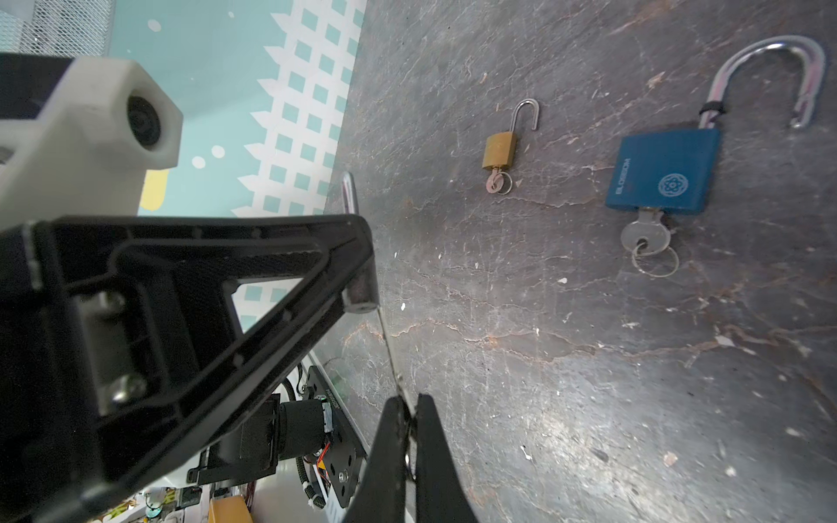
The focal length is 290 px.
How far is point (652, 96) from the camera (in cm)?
15.8
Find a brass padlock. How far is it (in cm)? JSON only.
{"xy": [501, 144], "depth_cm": 22.6}
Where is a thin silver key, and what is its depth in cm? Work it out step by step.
Location: (646, 229)
Endpoints: (645, 207), (645, 255)
Apparent size = 255 - 207 = 48 px
True size ~ 2.3 cm
Distance = focal length * true size / apparent size = 290 * 2.3 / 48 = 13.9 cm
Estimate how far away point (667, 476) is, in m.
0.13
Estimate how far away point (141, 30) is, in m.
0.47
